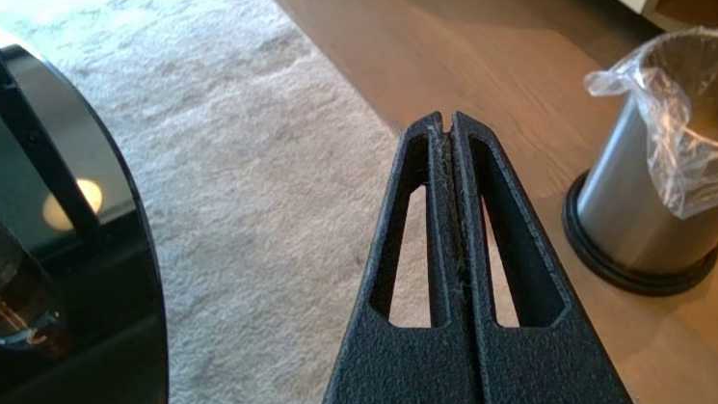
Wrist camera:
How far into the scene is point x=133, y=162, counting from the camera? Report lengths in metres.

1.030 meters

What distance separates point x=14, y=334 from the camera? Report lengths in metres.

0.393 meters

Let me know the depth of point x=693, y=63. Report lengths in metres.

0.767 meters

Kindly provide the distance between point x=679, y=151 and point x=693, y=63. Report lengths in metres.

0.212 meters

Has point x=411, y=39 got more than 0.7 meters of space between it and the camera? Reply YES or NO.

YES

